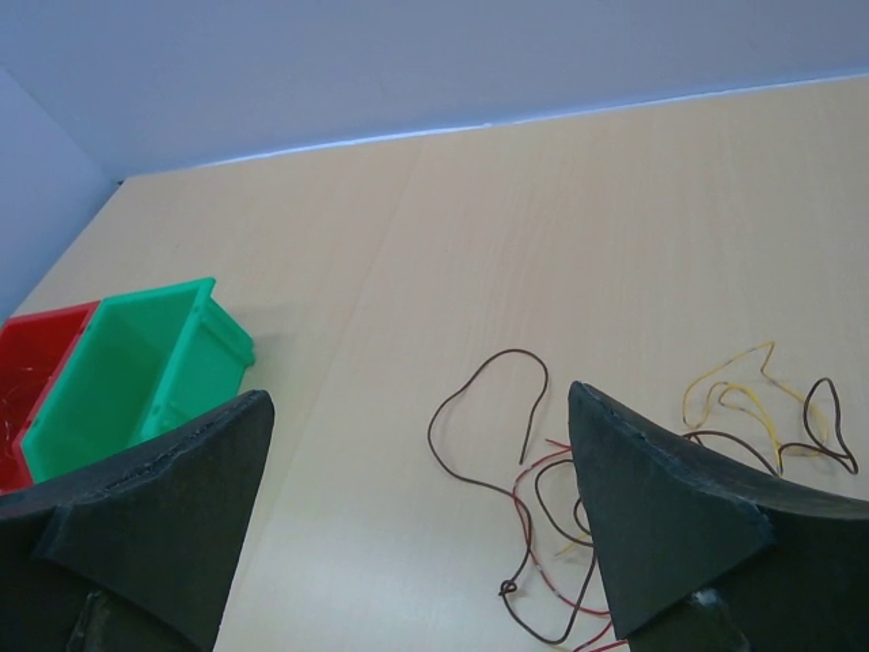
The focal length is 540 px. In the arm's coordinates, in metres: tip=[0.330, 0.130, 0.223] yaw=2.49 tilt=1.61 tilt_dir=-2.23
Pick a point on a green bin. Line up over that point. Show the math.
Green bin: pixel (101, 413)
Spot straight below the gripper: (549, 600)
Gap right in the picture ≈ -0.341 m
Gap up in the picture ≈ 0.160 m
Picture right, in the arm's axes = (cos(yaw), sin(yaw)) = (cos(2.49), sin(2.49)) = (-0.795, 0.606)
Picture up, in the arm's axes = (-sin(yaw), cos(yaw)) = (-0.606, -0.795)
Move = gap right * picture right + gap up * picture up = -0.341 * (-0.795, 0.606) + 0.160 * (-0.606, -0.795) = (0.174, -0.334) m
Goal = tip + move = (0.330, 0.130) + (0.174, -0.334) = (0.504, -0.204) m
Distance to move = sqrt(0.174^2 + (-0.334)^2) = 0.377 m
Lined up before moving (within 0.02 m)? 0.377 >= 0.02, so no
